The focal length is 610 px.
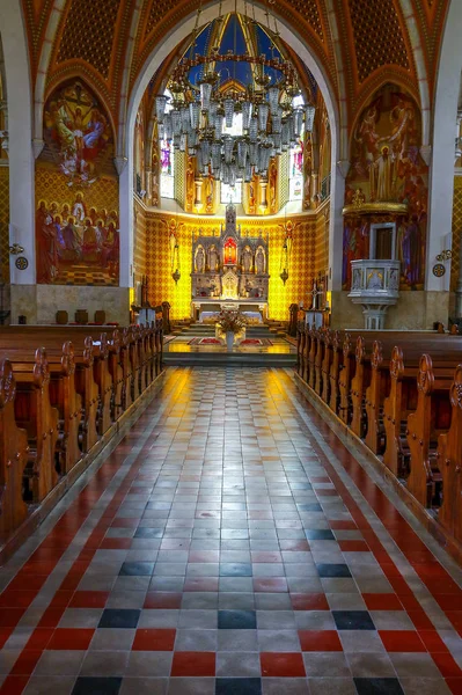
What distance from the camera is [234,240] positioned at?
25500 mm

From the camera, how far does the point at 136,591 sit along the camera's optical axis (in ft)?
11.5

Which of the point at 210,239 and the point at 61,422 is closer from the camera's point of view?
the point at 61,422

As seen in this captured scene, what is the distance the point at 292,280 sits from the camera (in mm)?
25984

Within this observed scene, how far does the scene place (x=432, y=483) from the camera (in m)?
4.60

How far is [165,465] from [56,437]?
144 centimetres

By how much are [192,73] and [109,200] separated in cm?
1064

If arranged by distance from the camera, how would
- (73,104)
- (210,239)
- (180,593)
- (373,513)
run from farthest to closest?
(210,239)
(73,104)
(373,513)
(180,593)

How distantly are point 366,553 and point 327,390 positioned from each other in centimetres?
535

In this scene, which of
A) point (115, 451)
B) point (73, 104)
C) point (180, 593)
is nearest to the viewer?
point (180, 593)

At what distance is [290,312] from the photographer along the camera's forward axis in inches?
976

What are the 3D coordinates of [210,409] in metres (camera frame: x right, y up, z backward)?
(-0.32, -0.94, -9.23)

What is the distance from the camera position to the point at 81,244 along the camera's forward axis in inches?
744

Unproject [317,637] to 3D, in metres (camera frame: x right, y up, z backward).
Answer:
(0.44, -1.46, -3.05)

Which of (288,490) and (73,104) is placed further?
(73,104)

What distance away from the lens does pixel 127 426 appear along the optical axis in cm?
792

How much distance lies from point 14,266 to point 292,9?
12.0 metres

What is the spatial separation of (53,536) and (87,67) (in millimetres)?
17596

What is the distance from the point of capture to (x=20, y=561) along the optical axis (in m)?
3.82

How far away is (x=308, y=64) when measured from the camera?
2020 cm

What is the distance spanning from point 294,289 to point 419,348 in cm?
1810

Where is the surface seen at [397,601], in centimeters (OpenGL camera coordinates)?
(93, -142, -339)
